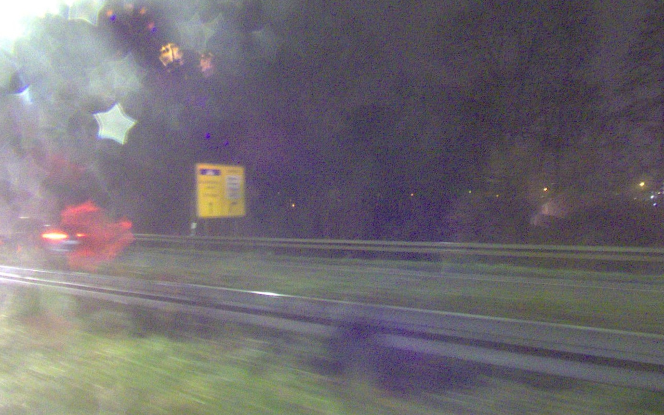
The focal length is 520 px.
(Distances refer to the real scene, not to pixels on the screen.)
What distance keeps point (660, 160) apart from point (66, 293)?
36486 mm

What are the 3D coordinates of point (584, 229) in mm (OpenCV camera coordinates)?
(8620, 724, 18948)

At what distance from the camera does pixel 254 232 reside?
23.7m

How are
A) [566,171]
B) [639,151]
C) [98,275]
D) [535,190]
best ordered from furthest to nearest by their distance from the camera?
1. [639,151]
2. [535,190]
3. [566,171]
4. [98,275]

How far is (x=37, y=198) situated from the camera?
139 feet

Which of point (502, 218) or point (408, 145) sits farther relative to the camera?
point (408, 145)

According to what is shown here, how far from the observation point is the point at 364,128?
3258 cm

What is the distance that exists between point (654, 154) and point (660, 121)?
6.55 feet

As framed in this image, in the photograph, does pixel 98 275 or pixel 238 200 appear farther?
pixel 238 200

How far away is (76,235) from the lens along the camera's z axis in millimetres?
15461

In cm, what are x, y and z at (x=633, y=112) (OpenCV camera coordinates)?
(1754, -542, 3272)

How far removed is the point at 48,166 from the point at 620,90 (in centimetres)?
6906

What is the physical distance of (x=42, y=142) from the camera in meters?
68.7

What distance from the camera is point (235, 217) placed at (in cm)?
2273

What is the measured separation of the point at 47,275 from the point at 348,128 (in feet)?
86.0

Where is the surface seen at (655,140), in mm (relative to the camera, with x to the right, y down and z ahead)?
(19480, -3940, 34005)

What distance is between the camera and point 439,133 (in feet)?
129

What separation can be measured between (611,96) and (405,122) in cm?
1982

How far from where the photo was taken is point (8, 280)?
7.16 meters

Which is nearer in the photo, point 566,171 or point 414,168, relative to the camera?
point 566,171

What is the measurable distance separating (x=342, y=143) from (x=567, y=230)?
613 inches

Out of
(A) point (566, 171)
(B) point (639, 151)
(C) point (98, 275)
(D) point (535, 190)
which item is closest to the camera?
(C) point (98, 275)

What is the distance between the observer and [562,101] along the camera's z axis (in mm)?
42688
